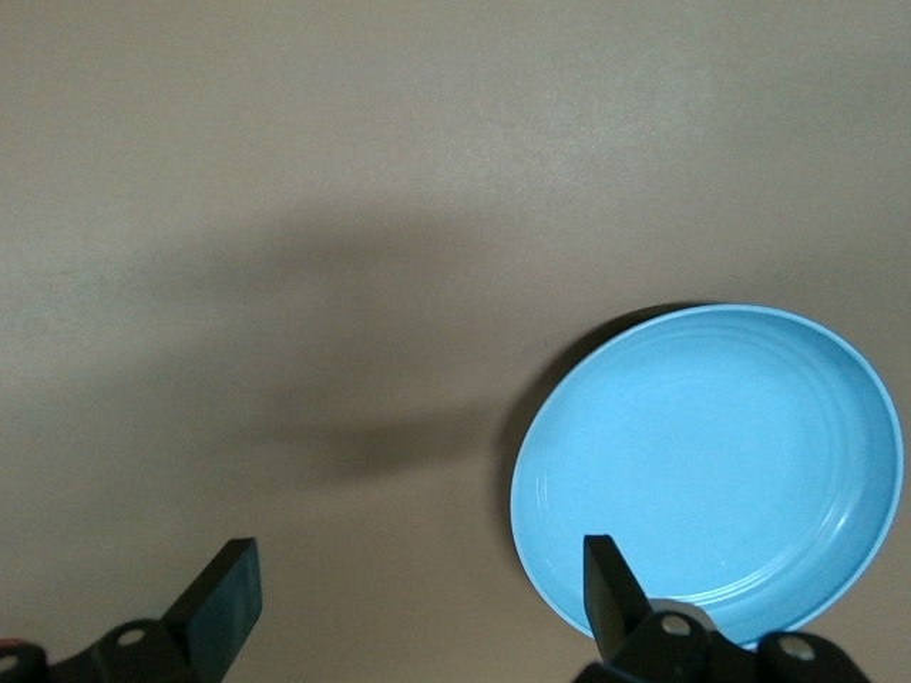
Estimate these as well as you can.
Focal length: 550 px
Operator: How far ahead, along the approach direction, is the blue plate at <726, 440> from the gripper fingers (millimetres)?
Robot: 123 mm
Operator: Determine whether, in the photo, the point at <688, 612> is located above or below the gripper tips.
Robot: below
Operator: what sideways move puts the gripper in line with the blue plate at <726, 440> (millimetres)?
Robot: right: 153 mm
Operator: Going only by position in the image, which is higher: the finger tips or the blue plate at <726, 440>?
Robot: the blue plate at <726, 440>
